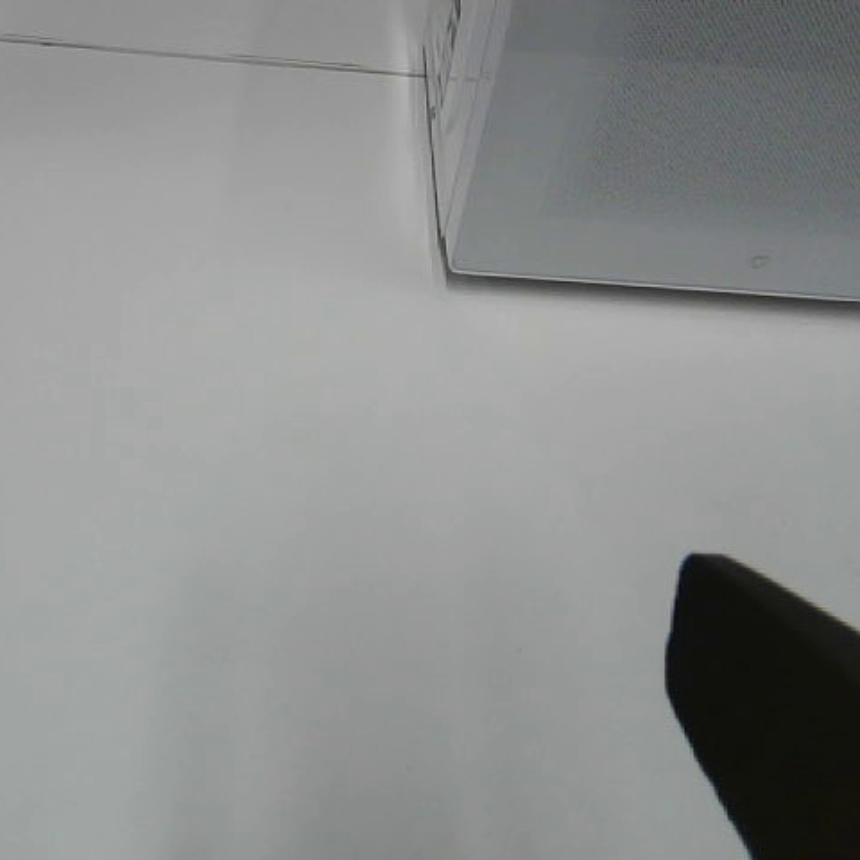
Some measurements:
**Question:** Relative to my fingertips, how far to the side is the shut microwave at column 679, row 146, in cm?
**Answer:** 18.8 centimeters to the right

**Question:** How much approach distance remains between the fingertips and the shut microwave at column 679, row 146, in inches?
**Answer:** 14.2 inches

